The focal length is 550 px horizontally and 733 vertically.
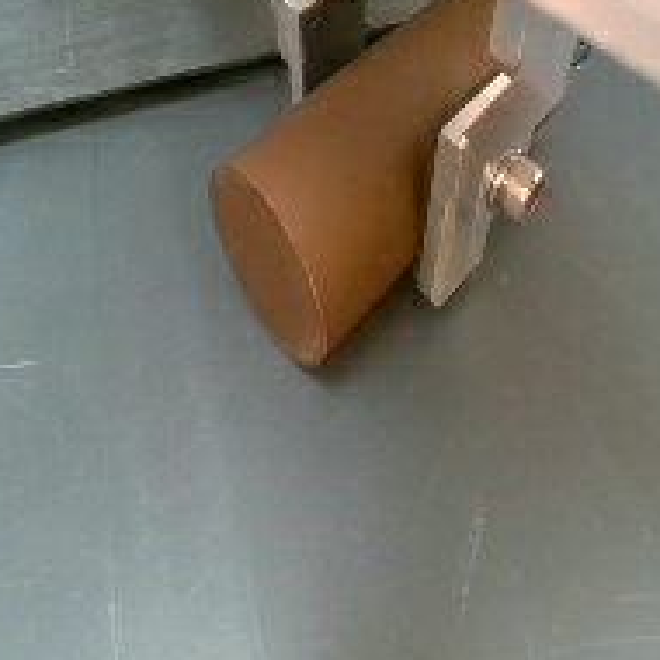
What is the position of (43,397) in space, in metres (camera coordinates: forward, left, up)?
(0.134, 0.070, -0.012)

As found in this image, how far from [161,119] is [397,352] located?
0.339ft

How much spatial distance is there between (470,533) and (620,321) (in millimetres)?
62

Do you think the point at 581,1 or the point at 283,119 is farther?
the point at 283,119

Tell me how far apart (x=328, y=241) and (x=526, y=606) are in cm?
6.8

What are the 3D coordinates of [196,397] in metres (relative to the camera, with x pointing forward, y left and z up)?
(0.133, 0.032, -0.012)

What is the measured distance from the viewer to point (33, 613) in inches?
4.38

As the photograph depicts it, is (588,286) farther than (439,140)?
Yes

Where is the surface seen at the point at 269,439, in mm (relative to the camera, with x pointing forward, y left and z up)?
(128, 14, -19)

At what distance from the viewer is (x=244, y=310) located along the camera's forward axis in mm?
145

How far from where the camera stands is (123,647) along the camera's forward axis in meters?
0.108

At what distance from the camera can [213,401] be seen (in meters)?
0.132

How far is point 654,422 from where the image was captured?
12.6 cm

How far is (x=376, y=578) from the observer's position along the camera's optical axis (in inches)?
4.43

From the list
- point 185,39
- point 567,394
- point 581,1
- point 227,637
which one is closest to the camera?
point 581,1

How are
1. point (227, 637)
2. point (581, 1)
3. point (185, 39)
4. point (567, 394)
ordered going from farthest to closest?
point (185, 39), point (567, 394), point (227, 637), point (581, 1)

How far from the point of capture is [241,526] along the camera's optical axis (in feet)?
0.388

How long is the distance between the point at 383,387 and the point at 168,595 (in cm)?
5.9

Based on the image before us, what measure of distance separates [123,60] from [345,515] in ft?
0.433

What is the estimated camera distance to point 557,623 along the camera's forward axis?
0.351ft

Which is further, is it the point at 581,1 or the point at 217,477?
the point at 217,477

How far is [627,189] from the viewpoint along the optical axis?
0.162m
